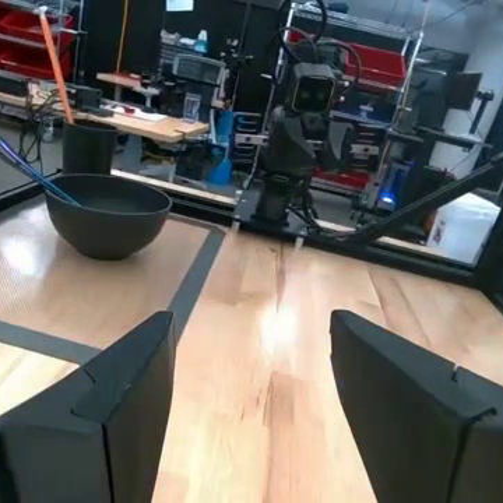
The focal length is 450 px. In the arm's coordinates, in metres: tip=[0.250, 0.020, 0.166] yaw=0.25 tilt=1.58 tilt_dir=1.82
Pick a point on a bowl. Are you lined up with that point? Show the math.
Bowl: pixel (109, 214)
Spot straight below the gripper: below the picture
Gap right in the picture ≈ -0.105 m
Gap up in the picture ≈ 0.374 m
Picture right, in the arm's axes = (cos(yaw), sin(yaw)) = (cos(0.25), sin(0.25)) = (0.969, 0.247)
Picture up, in the arm's axes = (-sin(yaw), cos(yaw)) = (-0.247, 0.969)
Move = gap right × picture right + gap up × picture up = -0.105 × (0.969, 0.247) + 0.374 × (-0.247, 0.969) = (-0.194, 0.336) m
New position = tip + move = (0.250, 0.020) + (-0.194, 0.336) = (0.056, 0.356) m
Length of the move = √((-0.194)² + 0.336²) = 0.388 m
Lined up (within 0.02 m)? 0.388 ≥ 0.02, so no
